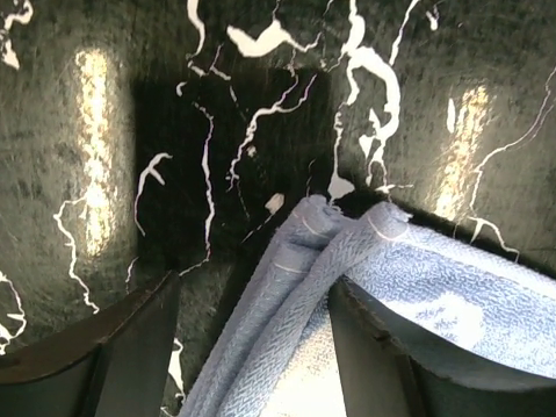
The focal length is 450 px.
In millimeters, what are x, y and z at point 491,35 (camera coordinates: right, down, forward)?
(61, -49, 133)

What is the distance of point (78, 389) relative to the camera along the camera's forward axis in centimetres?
6.7

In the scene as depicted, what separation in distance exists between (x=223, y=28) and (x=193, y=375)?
12.0cm

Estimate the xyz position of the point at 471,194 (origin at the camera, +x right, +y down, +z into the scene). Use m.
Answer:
(0.063, -0.004, 0.151)

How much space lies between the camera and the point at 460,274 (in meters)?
0.146

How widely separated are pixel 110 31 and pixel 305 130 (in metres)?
0.060

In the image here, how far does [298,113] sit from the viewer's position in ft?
0.440

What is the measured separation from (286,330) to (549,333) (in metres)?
0.096

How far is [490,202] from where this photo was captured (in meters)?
0.153

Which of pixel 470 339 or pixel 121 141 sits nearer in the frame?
pixel 121 141

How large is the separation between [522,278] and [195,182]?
112 mm

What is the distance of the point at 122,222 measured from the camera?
0.457 ft

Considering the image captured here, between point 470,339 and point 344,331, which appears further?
point 470,339

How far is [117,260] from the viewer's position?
0.144 meters

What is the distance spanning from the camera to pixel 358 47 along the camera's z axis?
12.9 cm

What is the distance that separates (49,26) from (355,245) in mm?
102

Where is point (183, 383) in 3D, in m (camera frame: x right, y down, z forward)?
(-0.035, 0.066, 0.166)

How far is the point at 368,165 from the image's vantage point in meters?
0.143

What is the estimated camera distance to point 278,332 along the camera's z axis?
5.37 inches

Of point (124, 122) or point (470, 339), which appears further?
point (470, 339)

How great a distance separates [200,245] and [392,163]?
0.066m
